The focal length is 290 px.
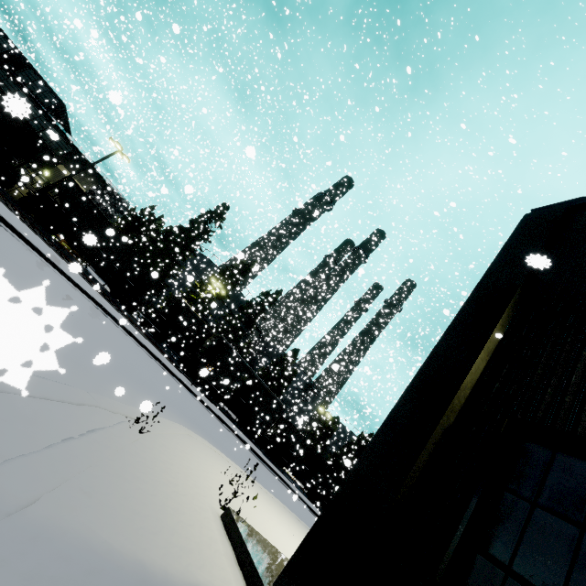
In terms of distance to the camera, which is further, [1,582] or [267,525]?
[267,525]

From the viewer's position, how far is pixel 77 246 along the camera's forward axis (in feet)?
80.4

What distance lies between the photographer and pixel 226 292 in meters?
39.3

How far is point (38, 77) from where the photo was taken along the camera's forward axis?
1249 inches

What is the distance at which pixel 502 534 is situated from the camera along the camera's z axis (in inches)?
103

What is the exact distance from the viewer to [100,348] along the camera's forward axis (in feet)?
28.8

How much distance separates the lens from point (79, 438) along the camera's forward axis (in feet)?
9.76

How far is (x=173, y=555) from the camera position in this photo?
9.04 feet

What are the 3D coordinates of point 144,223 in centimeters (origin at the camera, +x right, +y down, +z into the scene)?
(-1750, -813, 3447)

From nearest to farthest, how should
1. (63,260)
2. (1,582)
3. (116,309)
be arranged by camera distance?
1. (1,582)
2. (63,260)
3. (116,309)

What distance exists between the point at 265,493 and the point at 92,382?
8.27m

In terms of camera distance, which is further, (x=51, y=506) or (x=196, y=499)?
(x=196, y=499)

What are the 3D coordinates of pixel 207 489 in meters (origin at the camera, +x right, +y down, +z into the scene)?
(-1.54, 3.54, 5.29)

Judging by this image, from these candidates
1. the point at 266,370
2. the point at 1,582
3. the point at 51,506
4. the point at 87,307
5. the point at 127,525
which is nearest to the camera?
the point at 1,582

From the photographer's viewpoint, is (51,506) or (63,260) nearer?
(51,506)

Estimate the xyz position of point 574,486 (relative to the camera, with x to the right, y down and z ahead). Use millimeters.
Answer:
(2485, 1709, 2586)

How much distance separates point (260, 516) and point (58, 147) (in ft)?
126

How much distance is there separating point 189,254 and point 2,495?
42782 millimetres

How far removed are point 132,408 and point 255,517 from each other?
12.8 ft

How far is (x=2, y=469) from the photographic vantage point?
1887 millimetres

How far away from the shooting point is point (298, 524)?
36.6 ft

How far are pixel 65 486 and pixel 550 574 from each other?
3836mm

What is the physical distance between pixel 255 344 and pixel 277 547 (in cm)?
5155
